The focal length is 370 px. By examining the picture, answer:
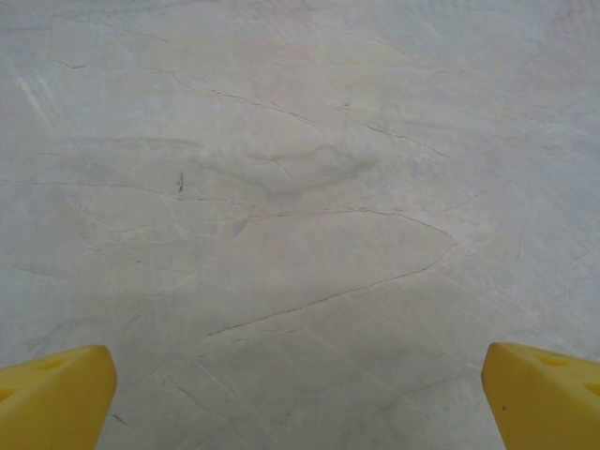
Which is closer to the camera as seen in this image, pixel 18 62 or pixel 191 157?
pixel 191 157

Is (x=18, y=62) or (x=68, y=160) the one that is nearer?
(x=68, y=160)

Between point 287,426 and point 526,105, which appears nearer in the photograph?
point 287,426

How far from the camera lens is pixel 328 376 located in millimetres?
135

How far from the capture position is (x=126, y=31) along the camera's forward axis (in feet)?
0.904

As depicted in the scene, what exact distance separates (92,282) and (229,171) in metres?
0.084

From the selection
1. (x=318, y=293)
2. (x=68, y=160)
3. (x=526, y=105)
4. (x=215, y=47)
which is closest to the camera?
(x=318, y=293)

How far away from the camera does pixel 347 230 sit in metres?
0.174

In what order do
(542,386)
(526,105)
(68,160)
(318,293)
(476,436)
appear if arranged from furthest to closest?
1. (526,105)
2. (68,160)
3. (318,293)
4. (476,436)
5. (542,386)

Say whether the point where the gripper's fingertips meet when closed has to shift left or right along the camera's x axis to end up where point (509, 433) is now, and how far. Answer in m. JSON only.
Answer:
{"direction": "right", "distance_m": 0.049}

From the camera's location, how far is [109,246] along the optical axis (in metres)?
0.165

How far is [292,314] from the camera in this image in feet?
0.488

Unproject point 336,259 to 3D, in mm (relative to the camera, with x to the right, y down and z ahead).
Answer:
(18, 15, 165)

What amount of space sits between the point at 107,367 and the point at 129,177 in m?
0.121

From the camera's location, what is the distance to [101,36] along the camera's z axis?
27.1cm

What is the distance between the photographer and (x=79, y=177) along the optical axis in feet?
0.617

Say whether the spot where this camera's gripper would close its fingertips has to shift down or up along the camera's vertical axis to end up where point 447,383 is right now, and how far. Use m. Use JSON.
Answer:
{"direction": "down", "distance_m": 0.023}

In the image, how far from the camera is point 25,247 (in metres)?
0.163

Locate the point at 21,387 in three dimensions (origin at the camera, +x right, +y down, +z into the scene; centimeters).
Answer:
(-5.2, 3.1, 6.9)

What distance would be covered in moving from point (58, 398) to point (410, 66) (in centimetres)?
27.2

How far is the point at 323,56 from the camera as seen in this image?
263 mm

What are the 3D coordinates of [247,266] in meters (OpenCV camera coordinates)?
(-0.020, 0.018, 0.161)

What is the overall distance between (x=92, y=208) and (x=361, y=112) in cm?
16.0

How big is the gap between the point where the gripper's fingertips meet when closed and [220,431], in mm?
53

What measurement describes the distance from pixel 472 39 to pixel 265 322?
0.277 metres

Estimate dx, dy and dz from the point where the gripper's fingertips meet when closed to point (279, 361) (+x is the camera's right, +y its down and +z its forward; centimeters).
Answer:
(-0.6, 1.6, 4.5)

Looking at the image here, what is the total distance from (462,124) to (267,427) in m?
0.199
